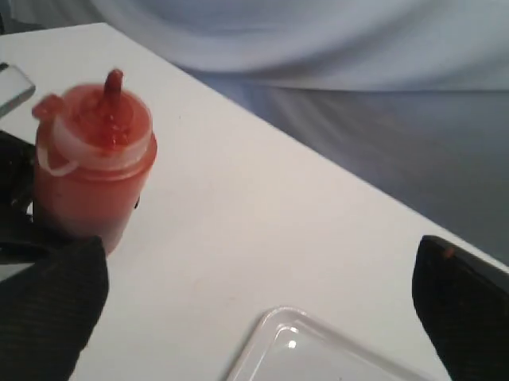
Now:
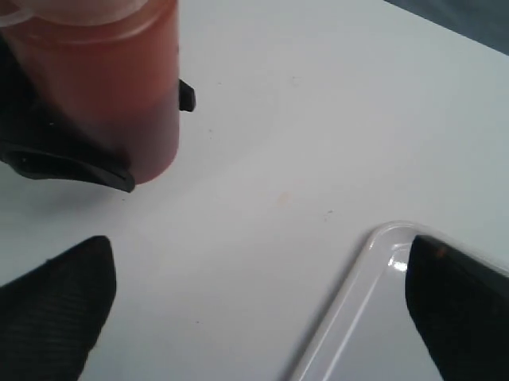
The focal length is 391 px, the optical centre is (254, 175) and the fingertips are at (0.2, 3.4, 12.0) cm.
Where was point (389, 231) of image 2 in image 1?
[277, 313]
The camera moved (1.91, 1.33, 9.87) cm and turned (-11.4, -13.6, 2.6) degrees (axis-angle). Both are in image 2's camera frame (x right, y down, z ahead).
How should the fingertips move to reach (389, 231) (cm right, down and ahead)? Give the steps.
In image 1: (277, 313)
Lens distortion: small
Corrected for the turn = (277, 313) rotated by (11.4, 13.6, -2.6) degrees = (375, 231)
Shift in x = 375 - 389 = -14 px
Pixels from centre = 375 - 254 = 121 px
Depth = (focal length × move right - pixels from centre × move ahead) / shift = (391 × 1.91 - 121 × 9.87) / (-14) = (746.81 - 1194.27) / (-14) = -447.46 / (-14) = 32.0 cm
Right of the camera = (x - centre x) × depth / focal length = (389 - 254) × 32.0 / 391 = 11.0 cm
Down from the camera = (y - centre y) × depth / focal length = (231 - 175) × 32.0 / 391 = 4.6 cm
From the fingertips = (right, down, depth) - fingertips = (11.0, 4.6, 32.0) - (0.2, 3.4, 12.0) = (10.8, 1.2, 20.0) cm
Would closing now pinch that exact spot? no
